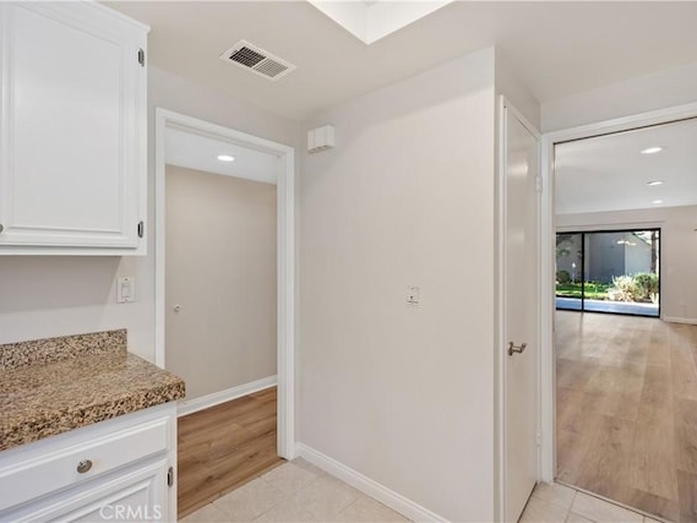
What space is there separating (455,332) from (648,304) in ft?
31.2

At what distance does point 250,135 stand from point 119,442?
179 cm

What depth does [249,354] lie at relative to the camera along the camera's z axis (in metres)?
3.85

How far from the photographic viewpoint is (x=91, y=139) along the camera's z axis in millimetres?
1400

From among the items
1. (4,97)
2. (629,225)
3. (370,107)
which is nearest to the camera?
(4,97)

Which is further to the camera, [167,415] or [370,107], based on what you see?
[370,107]

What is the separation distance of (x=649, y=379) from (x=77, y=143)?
5548 millimetres

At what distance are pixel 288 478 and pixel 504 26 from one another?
272cm

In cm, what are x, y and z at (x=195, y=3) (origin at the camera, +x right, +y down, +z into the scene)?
(-59, -101, 144)

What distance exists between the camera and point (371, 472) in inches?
84.3

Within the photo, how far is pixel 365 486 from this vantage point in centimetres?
215

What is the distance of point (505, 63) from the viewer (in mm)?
1730

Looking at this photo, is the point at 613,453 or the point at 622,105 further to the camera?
the point at 613,453

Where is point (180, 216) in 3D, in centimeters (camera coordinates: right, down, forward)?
(-152, -41, 336)

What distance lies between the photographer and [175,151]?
9.87 feet

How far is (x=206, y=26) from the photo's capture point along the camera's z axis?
1.58 m

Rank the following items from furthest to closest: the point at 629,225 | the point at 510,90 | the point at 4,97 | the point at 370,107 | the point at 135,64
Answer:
1. the point at 629,225
2. the point at 370,107
3. the point at 510,90
4. the point at 135,64
5. the point at 4,97

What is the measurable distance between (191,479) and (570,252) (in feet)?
32.9

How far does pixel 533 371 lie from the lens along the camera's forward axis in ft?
7.03

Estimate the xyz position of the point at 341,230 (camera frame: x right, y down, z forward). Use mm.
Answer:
(-42, -195, 2307)

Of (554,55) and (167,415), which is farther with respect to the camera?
(554,55)

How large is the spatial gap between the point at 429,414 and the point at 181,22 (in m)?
2.15

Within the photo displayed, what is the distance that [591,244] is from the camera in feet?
29.7
